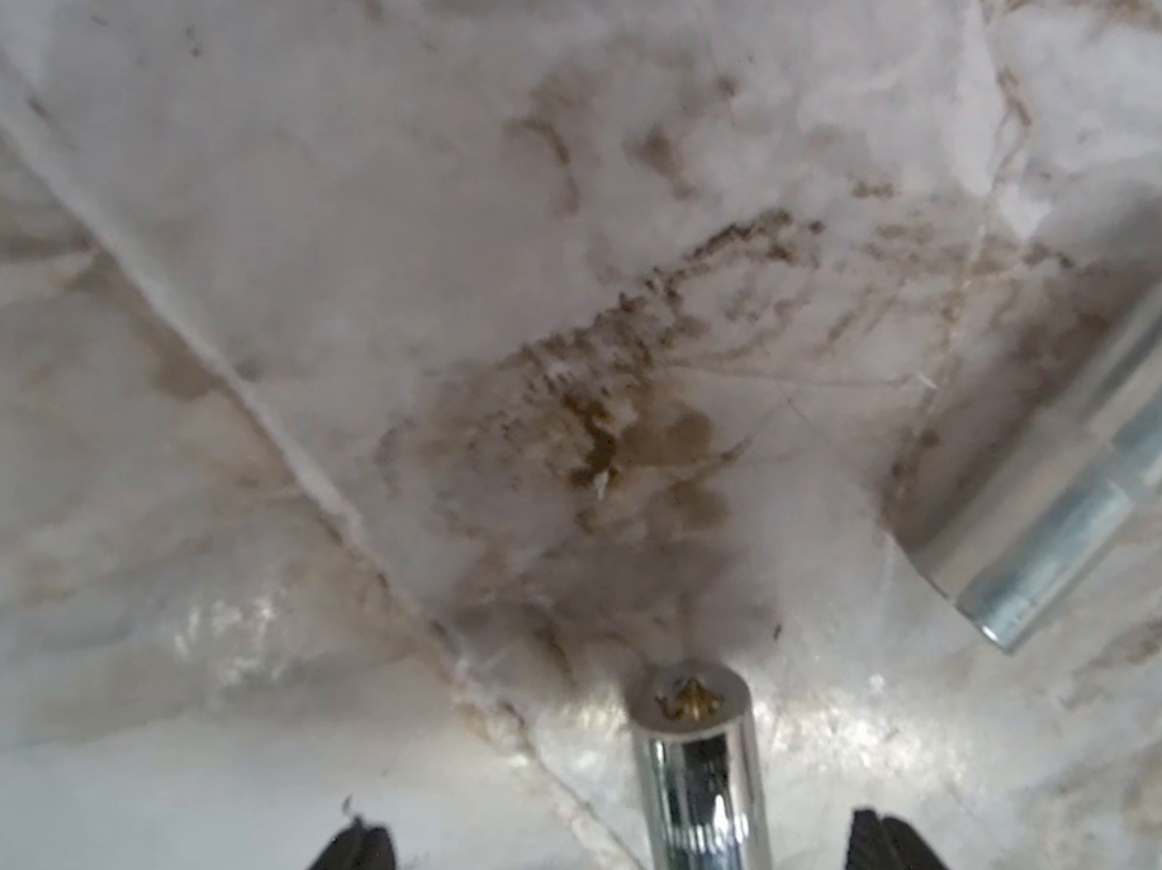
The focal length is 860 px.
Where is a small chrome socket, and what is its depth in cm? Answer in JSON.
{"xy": [697, 802], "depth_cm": 10.4}
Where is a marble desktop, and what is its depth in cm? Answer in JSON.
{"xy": [216, 118], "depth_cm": 9.5}
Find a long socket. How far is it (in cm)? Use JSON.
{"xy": [1096, 453], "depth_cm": 10.0}
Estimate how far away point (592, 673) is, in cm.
11.4
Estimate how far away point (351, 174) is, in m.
0.098
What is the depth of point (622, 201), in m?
0.102
